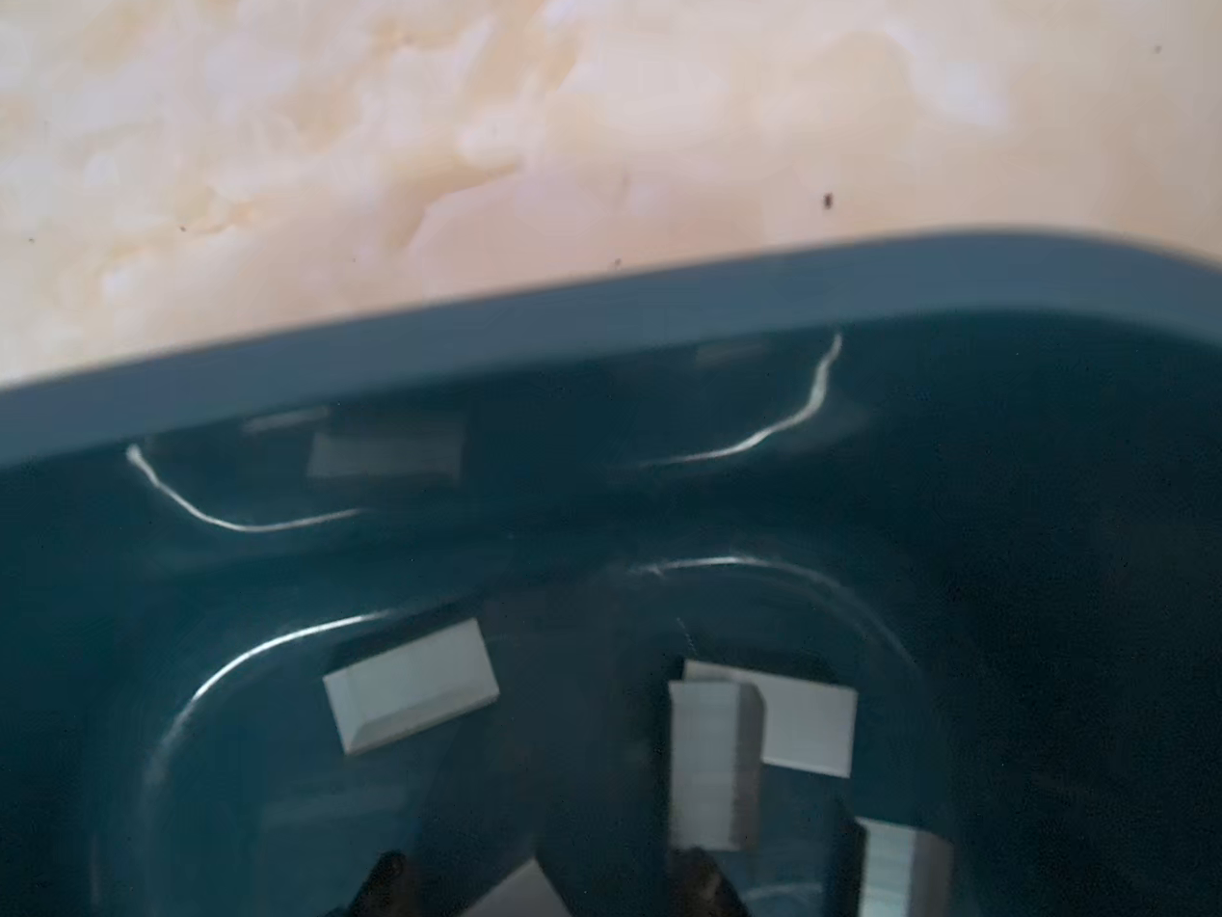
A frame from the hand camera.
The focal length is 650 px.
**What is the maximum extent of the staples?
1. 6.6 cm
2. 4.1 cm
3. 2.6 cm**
3

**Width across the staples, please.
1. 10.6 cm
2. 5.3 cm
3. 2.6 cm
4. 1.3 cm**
4

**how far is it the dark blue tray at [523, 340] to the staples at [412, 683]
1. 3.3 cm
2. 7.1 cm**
2

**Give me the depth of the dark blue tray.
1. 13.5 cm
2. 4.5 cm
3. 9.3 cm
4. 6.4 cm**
2

